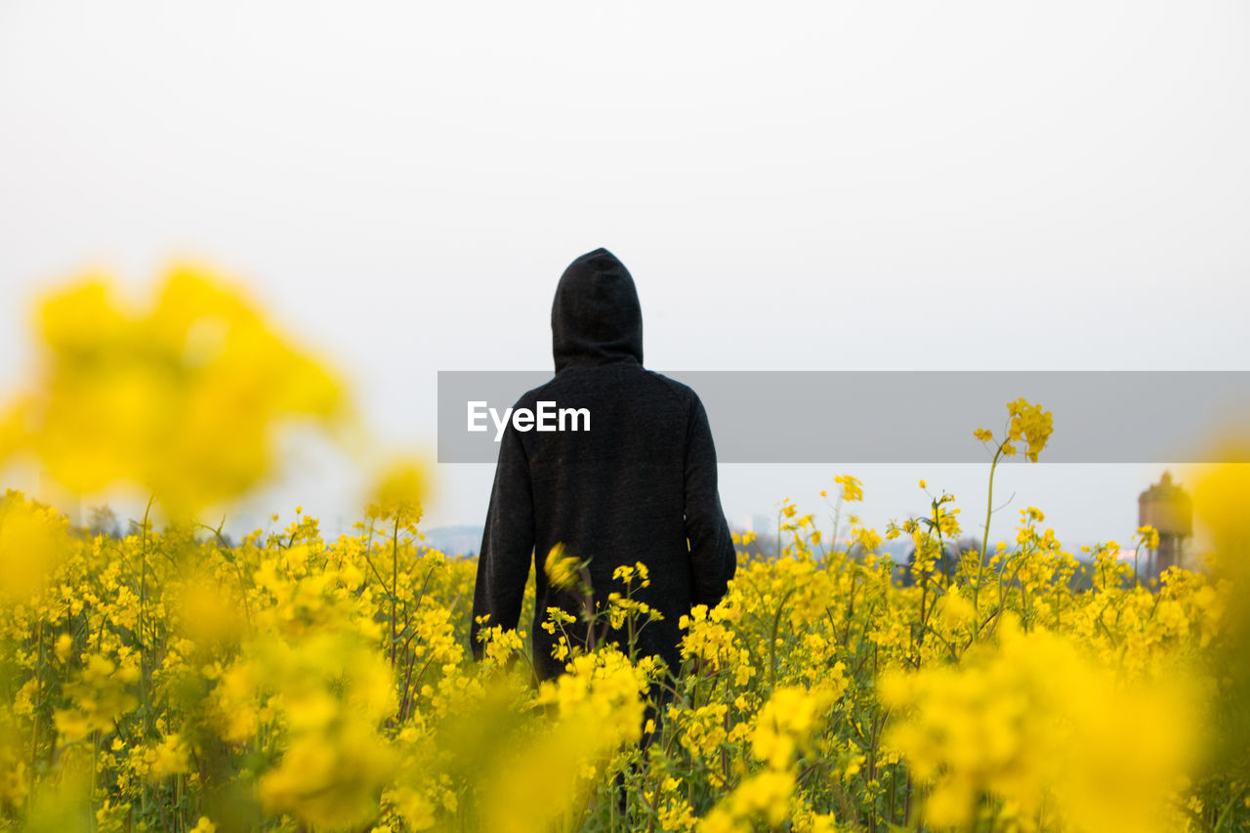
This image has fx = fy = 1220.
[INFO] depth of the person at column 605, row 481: 9 ft
